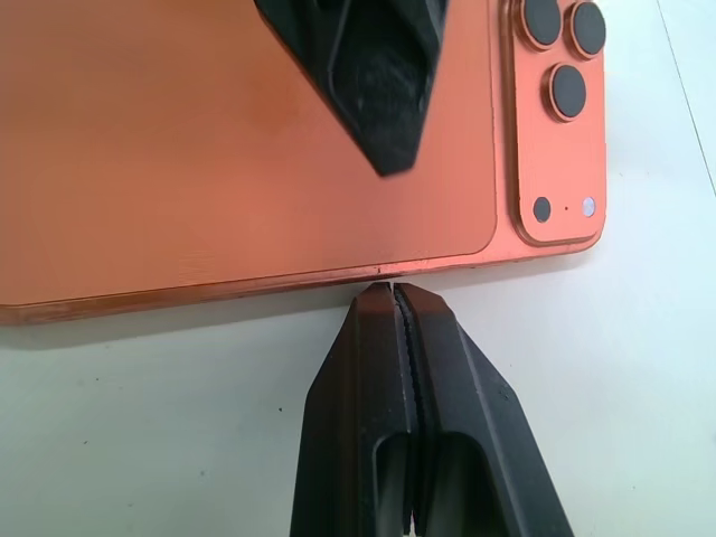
How far is the surface at <198, 508> from me, looking through this camera? No need to be exact. Looks like 8 centimeters.
From the camera's viewpoint, is the surface at <491, 321> closer in than the surface at <229, 431>? (yes/no) no
How far away does the surface at <196, 408> sit from the point where this was shot? No need to be exact. Somewhere near 8 centimeters.
Tell me: the surface at <478, 188> or the surface at <147, 435>, which is nearer the camera? Closer: the surface at <147, 435>
Estimate how far the surface at <478, 188> lies from the surface at <74, 308> in the physical scene. No need to be exact. Best guess: 10 centimeters.
How far is the surface at <74, 308> from me, looking through this camera? No need to be exact. Estimated at 8 centimeters.
Measure how far the surface at <198, 508> and the surface at <491, 321> are from each other. No need to be exact. Best guess: 8 centimeters.
